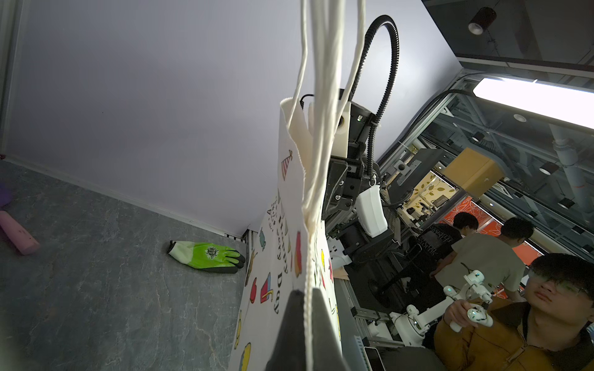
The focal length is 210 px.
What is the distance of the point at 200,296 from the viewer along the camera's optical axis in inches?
22.26

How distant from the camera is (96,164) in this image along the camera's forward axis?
588 millimetres

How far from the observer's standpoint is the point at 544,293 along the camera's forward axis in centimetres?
68.9

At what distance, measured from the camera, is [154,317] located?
46.9cm

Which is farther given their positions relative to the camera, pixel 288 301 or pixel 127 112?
pixel 127 112

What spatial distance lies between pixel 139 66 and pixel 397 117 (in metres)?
0.782

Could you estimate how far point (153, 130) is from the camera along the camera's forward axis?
57.9 cm

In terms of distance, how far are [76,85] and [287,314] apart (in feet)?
2.392

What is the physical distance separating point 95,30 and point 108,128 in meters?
0.211

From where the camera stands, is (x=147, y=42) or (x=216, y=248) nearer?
(x=147, y=42)

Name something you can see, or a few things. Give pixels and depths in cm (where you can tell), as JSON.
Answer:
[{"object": "mustard jacket", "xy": [514, 337], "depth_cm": 76.7}, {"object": "pink cylinder", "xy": [15, 232]}]

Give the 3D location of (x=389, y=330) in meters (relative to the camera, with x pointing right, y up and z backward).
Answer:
(0.430, -0.661, -0.991)

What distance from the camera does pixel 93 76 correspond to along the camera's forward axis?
19.60 inches

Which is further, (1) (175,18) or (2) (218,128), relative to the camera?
(2) (218,128)

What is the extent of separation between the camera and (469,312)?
772 millimetres

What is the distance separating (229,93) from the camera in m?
0.580

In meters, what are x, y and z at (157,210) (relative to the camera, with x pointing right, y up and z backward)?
(-0.462, -0.083, -0.676)

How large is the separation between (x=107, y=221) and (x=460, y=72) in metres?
1.154
